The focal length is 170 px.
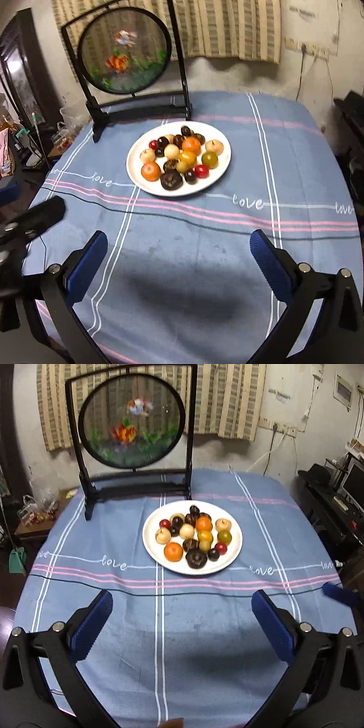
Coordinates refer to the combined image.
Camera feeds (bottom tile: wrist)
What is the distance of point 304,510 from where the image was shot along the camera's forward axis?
1368 mm

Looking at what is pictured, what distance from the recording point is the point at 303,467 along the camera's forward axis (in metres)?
1.071

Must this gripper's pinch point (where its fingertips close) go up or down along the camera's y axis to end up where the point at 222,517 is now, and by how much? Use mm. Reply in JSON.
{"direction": "up", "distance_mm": 113}

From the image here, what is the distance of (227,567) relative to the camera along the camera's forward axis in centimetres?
40.5

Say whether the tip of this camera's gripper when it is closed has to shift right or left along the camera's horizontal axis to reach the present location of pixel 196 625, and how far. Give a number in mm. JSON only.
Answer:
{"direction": "right", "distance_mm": 31}

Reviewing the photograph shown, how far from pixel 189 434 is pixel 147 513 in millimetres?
271

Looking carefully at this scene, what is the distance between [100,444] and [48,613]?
470mm

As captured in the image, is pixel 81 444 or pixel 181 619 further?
pixel 81 444

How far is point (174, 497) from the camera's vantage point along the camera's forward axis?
22.96 inches

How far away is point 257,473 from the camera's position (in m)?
1.136

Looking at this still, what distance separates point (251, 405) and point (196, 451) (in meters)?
0.508

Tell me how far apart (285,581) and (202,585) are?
0.712 ft

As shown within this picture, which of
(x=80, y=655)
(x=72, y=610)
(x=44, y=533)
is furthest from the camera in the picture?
(x=44, y=533)

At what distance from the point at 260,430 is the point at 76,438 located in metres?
1.125

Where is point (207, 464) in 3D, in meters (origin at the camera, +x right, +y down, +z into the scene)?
(0.187, -0.587, 1.142)

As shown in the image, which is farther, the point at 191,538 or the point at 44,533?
the point at 44,533

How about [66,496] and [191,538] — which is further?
[66,496]

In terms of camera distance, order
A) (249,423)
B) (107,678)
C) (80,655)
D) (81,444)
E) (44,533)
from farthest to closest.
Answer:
(44,533) > (249,423) > (81,444) > (107,678) > (80,655)

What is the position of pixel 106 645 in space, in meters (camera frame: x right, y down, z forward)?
(-0.147, 0.197, 0.273)

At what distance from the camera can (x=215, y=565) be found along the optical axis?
1.314 ft

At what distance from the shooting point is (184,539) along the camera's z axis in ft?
1.434

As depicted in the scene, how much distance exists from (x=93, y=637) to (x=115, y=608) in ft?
0.888

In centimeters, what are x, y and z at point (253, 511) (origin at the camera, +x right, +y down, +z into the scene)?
(23.8, -11.4, 52.9)

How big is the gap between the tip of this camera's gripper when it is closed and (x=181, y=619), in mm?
227

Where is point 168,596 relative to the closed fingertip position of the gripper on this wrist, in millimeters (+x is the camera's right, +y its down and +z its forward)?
(-29, 76, 226)

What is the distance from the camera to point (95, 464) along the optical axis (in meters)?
1.050

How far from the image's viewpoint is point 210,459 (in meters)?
1.106
